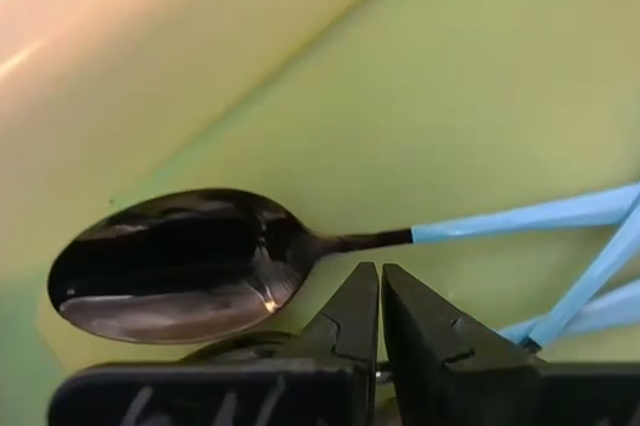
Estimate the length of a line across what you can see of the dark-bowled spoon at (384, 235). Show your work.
Real size ~ 15.9 cm
Opposite edges: (49, 289), (637, 196)
Apparent size = sqrt((637 - 49)**2 + (289 - 196)**2) = 595 px
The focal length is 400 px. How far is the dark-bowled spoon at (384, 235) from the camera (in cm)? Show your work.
Distance from the camera = focal length * real size / apparent size = 400 * 15.9 / 595 = 10.7 cm
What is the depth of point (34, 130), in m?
0.116
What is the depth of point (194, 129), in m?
0.120
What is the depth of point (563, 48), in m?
0.110
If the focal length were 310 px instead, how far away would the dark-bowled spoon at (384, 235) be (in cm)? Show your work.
Distance from the camera = focal length * real size / apparent size = 310 * 15.9 / 595 = 8.3 cm
